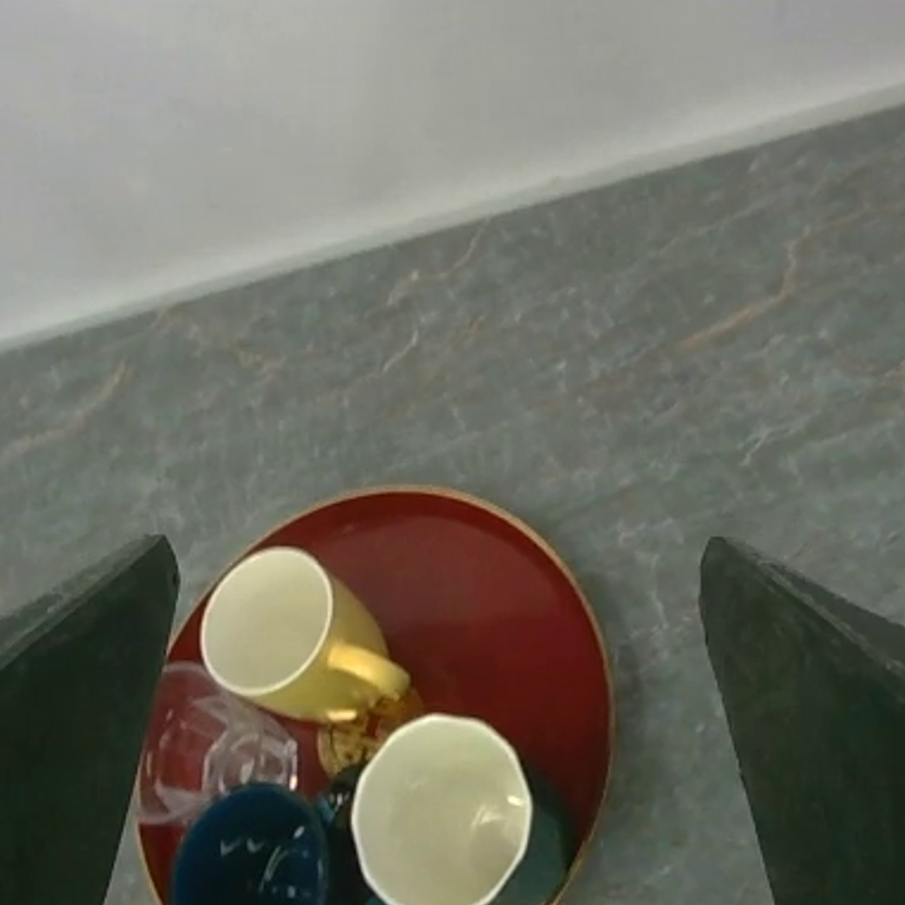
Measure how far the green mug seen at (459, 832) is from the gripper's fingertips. It measures 29.4 centimeters.
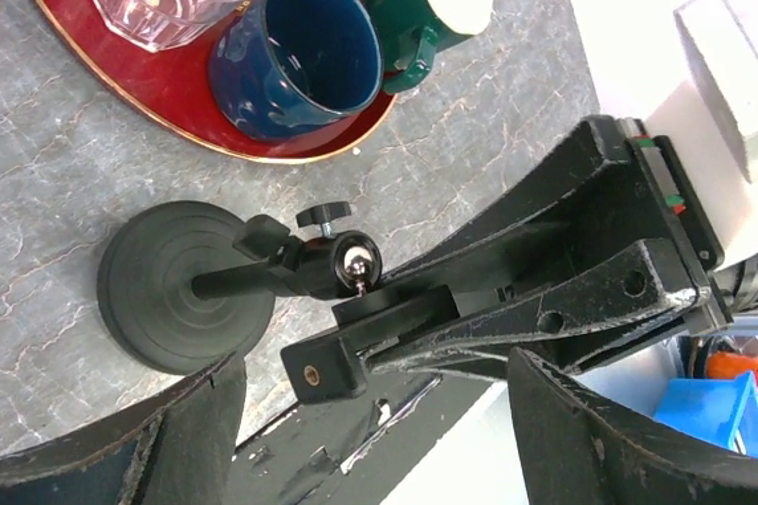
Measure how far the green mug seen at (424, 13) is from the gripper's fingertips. It measures 28.1 centimeters.
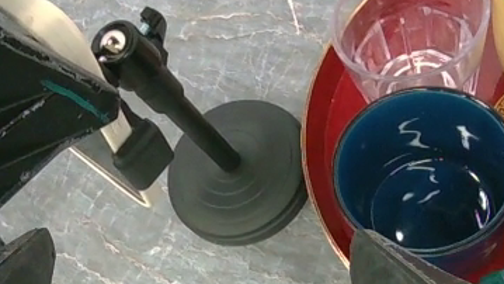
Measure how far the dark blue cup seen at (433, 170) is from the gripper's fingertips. It measures 23.1 centimeters.
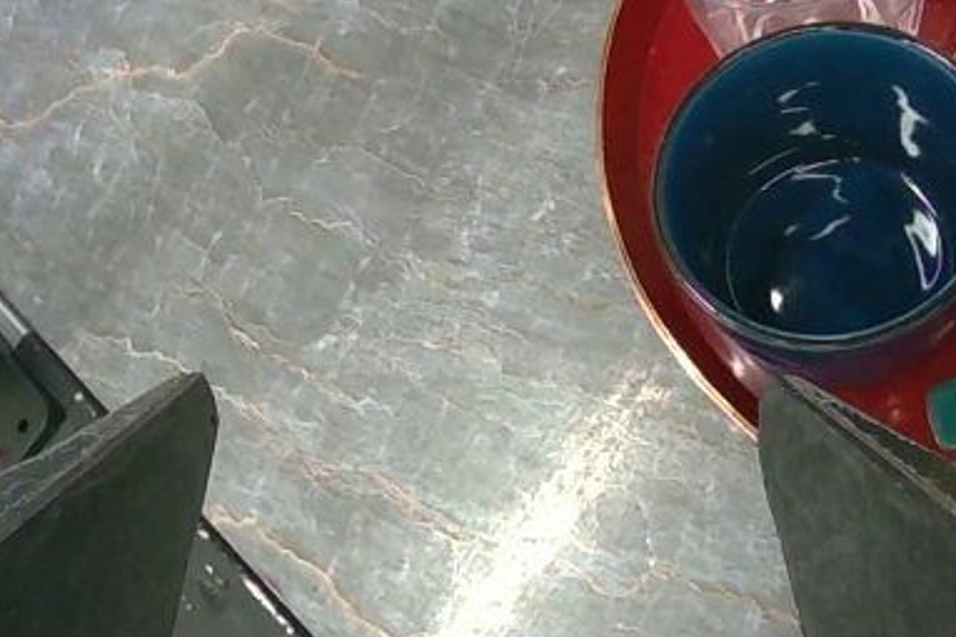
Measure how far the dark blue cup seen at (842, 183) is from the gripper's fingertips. It measures 20.9 centimeters.
